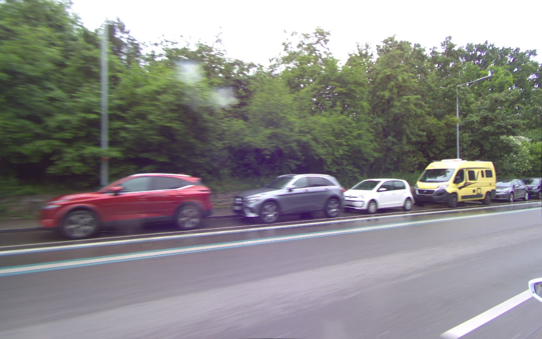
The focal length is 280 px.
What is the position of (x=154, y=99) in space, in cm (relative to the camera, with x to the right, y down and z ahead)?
(-445, -262, 1046)

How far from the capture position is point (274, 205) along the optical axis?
9.57 metres

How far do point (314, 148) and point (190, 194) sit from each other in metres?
8.58

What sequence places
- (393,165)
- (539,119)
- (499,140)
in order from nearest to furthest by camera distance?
(393,165) < (499,140) < (539,119)

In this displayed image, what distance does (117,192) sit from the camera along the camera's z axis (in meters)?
7.34

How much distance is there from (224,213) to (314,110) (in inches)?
356

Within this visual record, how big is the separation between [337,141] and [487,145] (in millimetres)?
17518

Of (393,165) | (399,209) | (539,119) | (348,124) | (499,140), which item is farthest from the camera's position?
(539,119)

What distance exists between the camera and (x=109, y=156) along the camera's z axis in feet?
35.5

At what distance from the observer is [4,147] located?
30.0ft

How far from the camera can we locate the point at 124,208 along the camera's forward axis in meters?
7.42

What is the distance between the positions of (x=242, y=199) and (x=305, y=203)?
2.40 m

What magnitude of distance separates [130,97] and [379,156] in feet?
61.2

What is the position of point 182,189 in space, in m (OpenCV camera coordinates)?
(-2.66, 0.50, 8.16)

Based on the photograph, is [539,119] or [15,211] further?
[539,119]

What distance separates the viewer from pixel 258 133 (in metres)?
12.2

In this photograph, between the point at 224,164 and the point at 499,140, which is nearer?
the point at 224,164

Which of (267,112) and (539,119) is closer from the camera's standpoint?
(267,112)

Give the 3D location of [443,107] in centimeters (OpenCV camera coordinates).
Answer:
(1360, -490, 2219)

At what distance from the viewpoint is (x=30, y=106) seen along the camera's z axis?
10.8 metres

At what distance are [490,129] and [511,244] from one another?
2238cm

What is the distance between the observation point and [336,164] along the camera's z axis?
15642 millimetres

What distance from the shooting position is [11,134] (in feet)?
31.9
